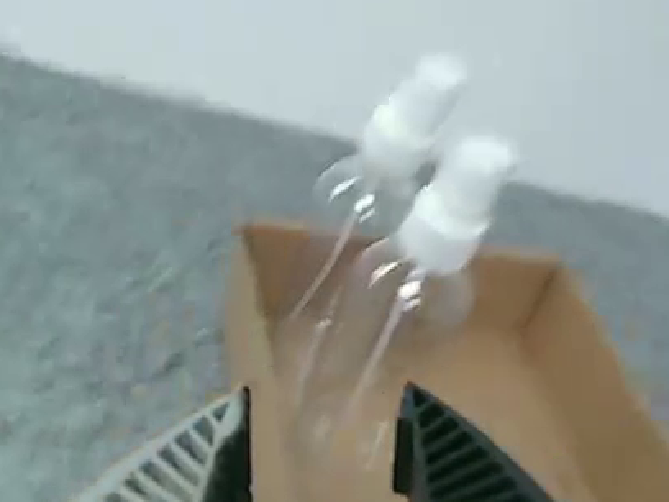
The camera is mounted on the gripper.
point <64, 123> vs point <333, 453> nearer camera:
point <333, 453>
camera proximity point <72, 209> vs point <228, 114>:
point <72, 209>
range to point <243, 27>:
0.452 m
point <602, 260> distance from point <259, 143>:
0.233 m
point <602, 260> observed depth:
0.483 m
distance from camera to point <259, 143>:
0.463 m
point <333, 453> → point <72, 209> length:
0.176 m
